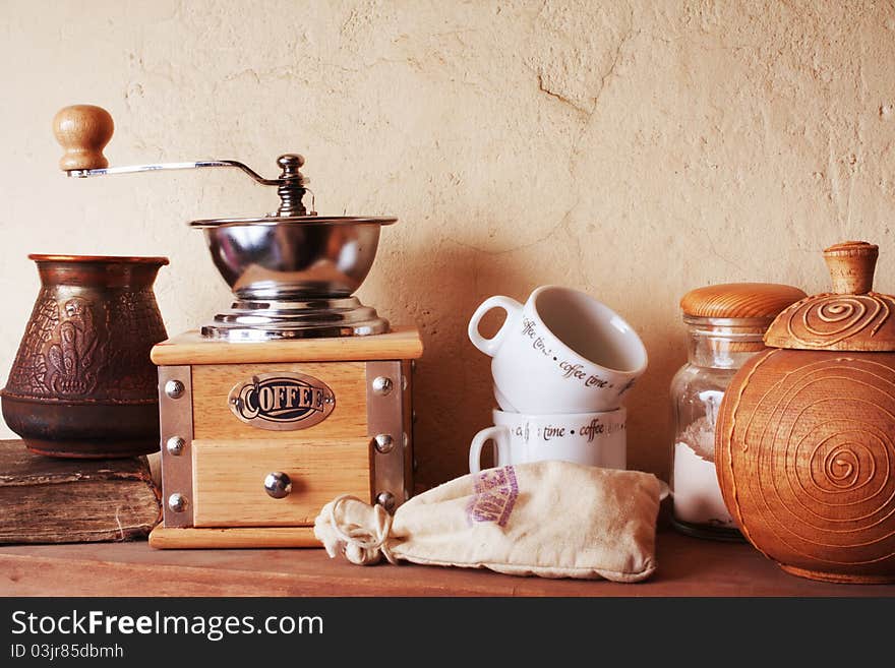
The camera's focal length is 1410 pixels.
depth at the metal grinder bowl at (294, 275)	0.781 metres
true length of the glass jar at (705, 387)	0.140 metres
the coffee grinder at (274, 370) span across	0.143 metres
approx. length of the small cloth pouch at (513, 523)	0.173 metres
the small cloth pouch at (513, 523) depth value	0.715 metres
